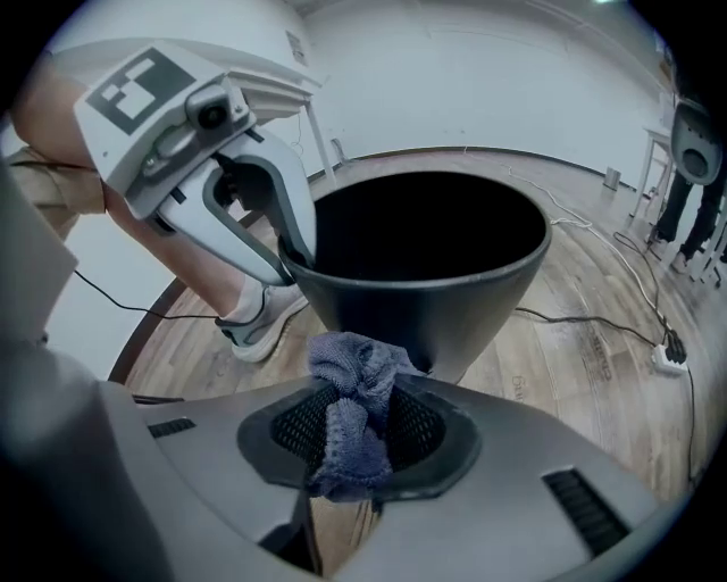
how far between the surface at column 226, row 223 and the surface at column 506, row 326
Answer in mm. Answer in JSON. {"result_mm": 424}
depth of the surface at column 465, row 287
Answer in mm. Answer in JSON. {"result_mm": 73}
Checking: how far is the surface at column 340, row 316 from the surface at column 432, row 309? Answer in mm. Answer in JSON. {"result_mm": 55}
For this photo, is the surface at column 340, row 316 or the surface at column 299, row 392 closer to the camera? Answer in JSON. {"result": "surface at column 299, row 392"}
What depth would a depth sensor at the camera report for the surface at column 320, row 291? Answer in mm. Answer in JSON. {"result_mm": 86}
Along the viewing direction, how far away is the surface at column 226, row 223? Answer in mm. Answer in JSON. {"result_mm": 86}
I need the actual distance from the surface at column 320, row 291 to the surface at column 465, row 287, not the on-screen one. Answer in mm. Answer in JSON. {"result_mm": 70}
